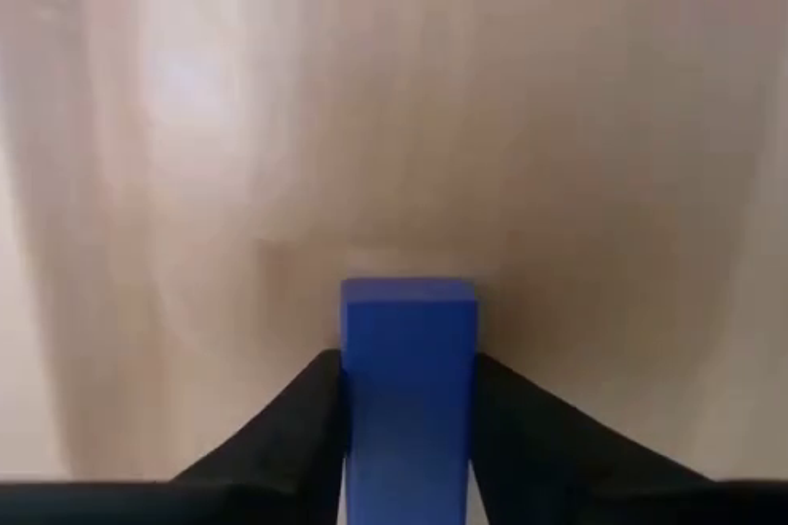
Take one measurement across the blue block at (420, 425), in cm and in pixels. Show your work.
Physical size ≈ 2.1 cm
Endpoints: (351, 425), (468, 425)
Size in pixels = 468 - 351 = 117 px
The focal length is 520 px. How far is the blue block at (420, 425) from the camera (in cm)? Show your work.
Depth = focal length · physical size / size in pixels = 520 · 2.1 / 117 = 9.3 cm
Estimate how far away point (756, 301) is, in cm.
9.5
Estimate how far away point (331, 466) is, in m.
0.084
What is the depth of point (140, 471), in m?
0.115
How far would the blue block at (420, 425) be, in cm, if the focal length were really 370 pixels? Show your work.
Depth = focal length · physical size / size in pixels = 370 · 2.1 / 117 = 6.6 cm
